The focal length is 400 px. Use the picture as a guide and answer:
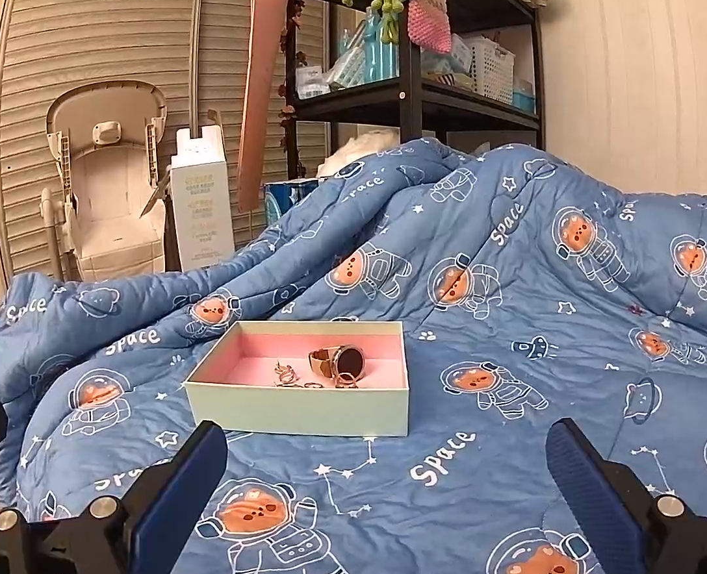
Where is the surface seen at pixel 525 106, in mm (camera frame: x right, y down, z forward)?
(604, -663, 1242)

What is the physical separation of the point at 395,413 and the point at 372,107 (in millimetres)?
846

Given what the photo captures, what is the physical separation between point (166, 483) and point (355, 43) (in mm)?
1210

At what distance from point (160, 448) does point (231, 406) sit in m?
0.079

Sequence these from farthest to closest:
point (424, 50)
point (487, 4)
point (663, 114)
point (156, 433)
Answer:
1. point (487, 4)
2. point (663, 114)
3. point (424, 50)
4. point (156, 433)

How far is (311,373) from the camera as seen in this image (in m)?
0.435

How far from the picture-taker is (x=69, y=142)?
109.1 cm

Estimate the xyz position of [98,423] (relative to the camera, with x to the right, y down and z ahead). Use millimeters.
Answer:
(-252, 128, 316)

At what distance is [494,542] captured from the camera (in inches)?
8.08

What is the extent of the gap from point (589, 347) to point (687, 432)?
0.191 m

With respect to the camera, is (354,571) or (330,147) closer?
(354,571)

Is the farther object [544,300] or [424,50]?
[424,50]

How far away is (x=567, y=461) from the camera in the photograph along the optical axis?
0.087 meters

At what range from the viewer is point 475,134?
1471 millimetres

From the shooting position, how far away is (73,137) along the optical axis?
1.098 meters

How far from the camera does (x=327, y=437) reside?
32.7 centimetres

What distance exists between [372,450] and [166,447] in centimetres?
18.1

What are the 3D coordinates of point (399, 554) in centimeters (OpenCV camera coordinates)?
(2.6, 16.4, 20.5)

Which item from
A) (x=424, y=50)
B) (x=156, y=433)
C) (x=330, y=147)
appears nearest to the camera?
(x=156, y=433)

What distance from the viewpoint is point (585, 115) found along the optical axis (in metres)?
1.171

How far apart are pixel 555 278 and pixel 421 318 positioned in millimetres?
204

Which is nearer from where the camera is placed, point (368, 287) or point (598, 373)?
point (598, 373)

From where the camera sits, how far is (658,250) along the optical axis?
1.470 feet
